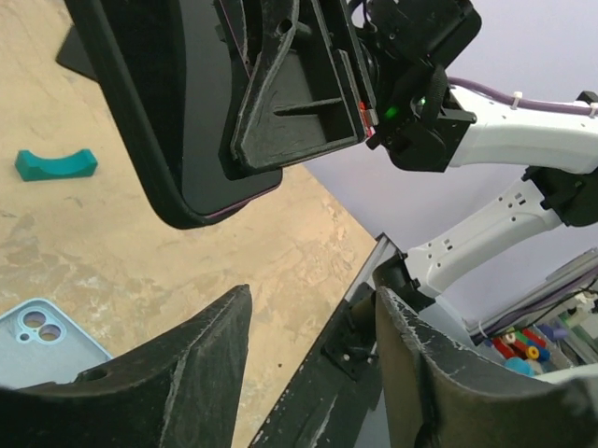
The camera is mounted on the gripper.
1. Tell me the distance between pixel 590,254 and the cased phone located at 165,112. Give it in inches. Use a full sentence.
Measured point to point, pixel 590,254 and the cased phone located at 165,112 are 32.4 in apart.
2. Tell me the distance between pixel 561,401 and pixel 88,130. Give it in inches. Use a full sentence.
Measured point to point, pixel 561,401 and pixel 88,130 are 25.0 in apart.
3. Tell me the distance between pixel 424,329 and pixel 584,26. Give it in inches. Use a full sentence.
Measured point to point, pixel 424,329 and pixel 584,26 are 29.3 in apart.
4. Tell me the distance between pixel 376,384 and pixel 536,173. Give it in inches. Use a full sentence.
Measured point to point, pixel 376,384 and pixel 536,173 are 14.3 in apart.
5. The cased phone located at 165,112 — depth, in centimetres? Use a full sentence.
The cased phone located at 165,112 lies at roughly 13.5 cm from the camera.
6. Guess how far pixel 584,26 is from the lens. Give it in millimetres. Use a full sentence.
The camera is separated from pixel 584,26 by 603 mm.
